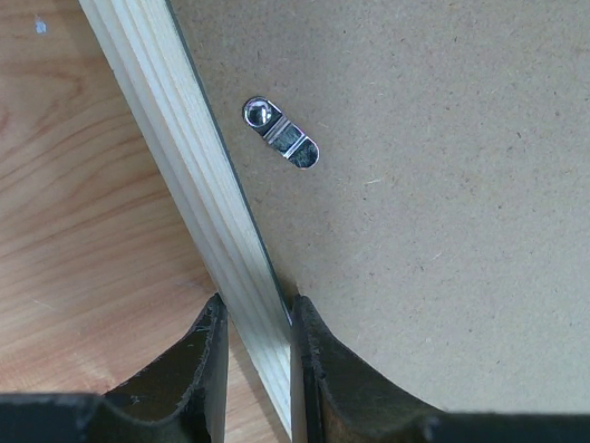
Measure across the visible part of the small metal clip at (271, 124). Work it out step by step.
Actual size ≈ 2.5 cm
Opposite edges: (247, 101), (313, 163)
Apparent size = sqrt((313 - 247)^2 + (163 - 101)^2) = 91 px
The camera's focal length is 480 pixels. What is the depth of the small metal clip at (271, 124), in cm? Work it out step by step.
Depth = focal length * actual size / apparent size = 480 * 2.5 / 91 = 13.2 cm
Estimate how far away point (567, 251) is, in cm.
17.4
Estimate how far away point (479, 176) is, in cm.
14.7
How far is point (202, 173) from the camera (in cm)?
12.2
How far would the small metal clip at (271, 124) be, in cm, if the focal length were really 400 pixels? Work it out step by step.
Depth = focal length * actual size / apparent size = 400 * 2.5 / 91 = 11.0 cm
